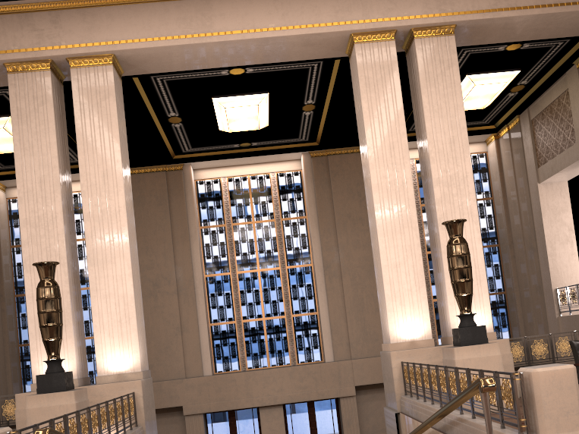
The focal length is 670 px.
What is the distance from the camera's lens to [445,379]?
7911mm

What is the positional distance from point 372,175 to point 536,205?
7.00 meters

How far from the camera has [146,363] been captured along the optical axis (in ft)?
36.2

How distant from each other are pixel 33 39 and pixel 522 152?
38.1ft

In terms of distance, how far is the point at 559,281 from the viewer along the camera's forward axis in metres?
15.9

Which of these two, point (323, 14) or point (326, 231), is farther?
point (326, 231)

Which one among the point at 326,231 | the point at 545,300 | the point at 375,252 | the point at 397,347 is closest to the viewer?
the point at 397,347

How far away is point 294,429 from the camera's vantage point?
672 inches

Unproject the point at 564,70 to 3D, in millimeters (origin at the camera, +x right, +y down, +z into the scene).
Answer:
(5805, -3060, 14498)

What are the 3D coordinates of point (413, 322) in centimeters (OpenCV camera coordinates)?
(205, 172, 1084)

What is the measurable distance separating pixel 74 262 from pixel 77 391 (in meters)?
2.87

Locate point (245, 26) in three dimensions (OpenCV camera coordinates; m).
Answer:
(-0.73, -3.12, 11.54)

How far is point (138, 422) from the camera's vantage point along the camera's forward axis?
33.2ft

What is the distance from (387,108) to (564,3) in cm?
354

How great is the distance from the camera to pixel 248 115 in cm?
1496

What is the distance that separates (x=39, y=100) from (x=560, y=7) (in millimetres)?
8887

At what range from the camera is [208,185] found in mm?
18722

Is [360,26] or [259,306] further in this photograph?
[259,306]

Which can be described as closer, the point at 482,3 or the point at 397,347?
the point at 397,347

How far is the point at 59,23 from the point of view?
1144 centimetres

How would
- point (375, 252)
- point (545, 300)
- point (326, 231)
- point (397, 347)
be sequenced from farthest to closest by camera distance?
1. point (326, 231)
2. point (545, 300)
3. point (375, 252)
4. point (397, 347)

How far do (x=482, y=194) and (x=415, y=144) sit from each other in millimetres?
2379

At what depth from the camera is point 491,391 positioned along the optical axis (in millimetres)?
5405
